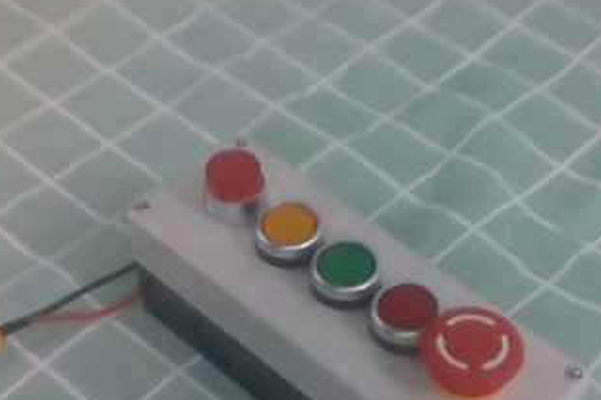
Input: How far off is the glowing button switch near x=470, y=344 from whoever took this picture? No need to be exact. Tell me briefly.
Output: The camera is 45 cm from the glowing button switch near x=470, y=344.
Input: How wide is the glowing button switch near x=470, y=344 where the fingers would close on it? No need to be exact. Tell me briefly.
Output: 4 cm or so.
